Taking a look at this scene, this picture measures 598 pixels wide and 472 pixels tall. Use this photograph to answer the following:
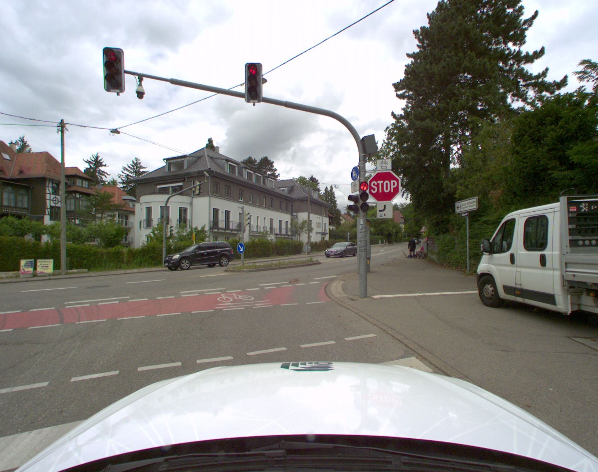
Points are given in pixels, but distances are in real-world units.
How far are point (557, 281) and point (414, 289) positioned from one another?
5024 mm

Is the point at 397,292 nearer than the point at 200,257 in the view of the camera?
Yes

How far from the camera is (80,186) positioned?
46.5 m

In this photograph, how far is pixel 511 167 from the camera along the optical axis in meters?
10.4

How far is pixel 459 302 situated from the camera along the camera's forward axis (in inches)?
305

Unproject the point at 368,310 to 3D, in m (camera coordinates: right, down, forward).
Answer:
(1.58, 1.67, 7.19)

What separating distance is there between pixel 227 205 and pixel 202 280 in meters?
26.6

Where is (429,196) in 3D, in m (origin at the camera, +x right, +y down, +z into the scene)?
(7.48, -2.24, 18.11)

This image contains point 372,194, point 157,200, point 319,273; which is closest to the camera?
point 372,194

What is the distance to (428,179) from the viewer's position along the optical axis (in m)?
17.0

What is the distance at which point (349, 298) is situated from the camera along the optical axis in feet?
28.9

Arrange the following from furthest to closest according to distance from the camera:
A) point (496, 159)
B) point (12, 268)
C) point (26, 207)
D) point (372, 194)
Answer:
point (26, 207) → point (12, 268) → point (496, 159) → point (372, 194)

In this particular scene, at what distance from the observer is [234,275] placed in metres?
15.4

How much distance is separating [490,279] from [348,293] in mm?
3869

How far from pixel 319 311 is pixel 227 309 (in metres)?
2.11

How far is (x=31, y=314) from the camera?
23.7ft

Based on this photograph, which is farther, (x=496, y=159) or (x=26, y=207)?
(x=26, y=207)

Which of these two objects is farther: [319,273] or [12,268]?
[12,268]

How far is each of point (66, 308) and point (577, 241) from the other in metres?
10.8

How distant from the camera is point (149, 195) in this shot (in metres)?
35.6

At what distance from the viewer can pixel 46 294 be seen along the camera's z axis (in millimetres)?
10547

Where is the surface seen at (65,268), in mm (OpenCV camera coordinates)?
(-15355, 2153, 21056)

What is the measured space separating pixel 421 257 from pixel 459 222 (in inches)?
396
